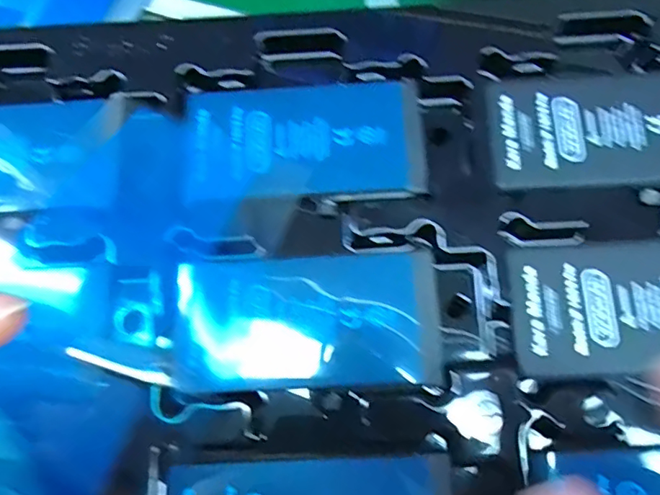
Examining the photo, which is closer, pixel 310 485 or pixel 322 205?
pixel 310 485

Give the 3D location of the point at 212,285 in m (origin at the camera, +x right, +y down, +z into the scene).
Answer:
(-0.039, 0.013, 0.172)

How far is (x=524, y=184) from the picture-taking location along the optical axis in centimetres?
17.7

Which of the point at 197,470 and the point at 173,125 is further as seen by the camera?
the point at 173,125

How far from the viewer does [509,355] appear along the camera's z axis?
164 mm

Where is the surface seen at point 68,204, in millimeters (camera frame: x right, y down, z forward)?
(-92, -15, 182)

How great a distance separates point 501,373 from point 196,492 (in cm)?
10.0

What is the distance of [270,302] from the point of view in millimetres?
170

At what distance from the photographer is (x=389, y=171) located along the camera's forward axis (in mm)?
180

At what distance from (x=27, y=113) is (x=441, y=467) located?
189 millimetres

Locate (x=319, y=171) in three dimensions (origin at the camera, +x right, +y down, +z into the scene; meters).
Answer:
(-0.004, -0.027, 0.181)

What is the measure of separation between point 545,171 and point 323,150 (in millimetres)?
77

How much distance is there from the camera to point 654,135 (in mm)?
180

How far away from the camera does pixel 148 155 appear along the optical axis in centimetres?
18.3

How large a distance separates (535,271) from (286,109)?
0.103m

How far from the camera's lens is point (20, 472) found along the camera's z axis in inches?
5.59

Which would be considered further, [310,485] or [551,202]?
[551,202]

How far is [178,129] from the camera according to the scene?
0.186m

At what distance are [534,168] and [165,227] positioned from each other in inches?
5.10

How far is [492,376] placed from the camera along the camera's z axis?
162mm

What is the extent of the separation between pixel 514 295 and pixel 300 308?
7.0 cm
